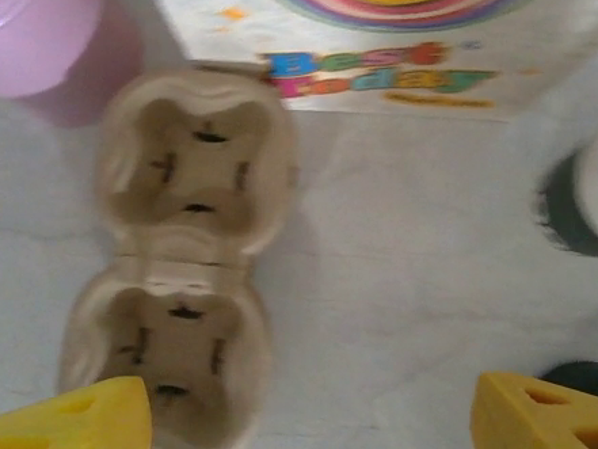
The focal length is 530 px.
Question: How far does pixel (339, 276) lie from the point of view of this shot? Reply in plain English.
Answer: Looks like 365 mm.

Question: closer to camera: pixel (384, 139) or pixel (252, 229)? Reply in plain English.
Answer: Pixel (252, 229) is closest.

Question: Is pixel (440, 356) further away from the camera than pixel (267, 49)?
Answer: yes

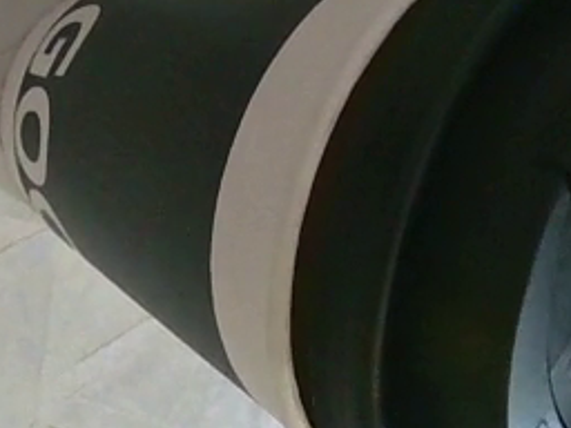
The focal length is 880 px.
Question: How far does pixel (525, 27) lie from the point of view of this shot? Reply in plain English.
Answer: Looks like 103 mm.

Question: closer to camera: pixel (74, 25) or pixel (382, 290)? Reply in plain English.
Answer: Pixel (382, 290) is closest.

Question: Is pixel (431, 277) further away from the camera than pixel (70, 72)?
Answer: no

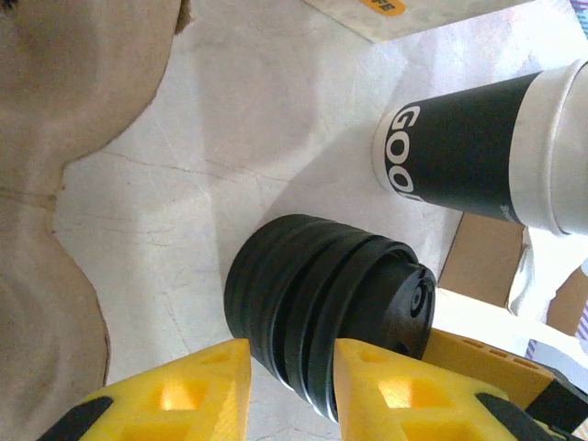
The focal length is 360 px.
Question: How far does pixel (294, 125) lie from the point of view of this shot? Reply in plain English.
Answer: Looks like 203 mm.

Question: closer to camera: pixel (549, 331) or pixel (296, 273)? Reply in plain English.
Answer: Pixel (296, 273) is closest.

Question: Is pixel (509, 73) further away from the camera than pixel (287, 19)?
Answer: yes

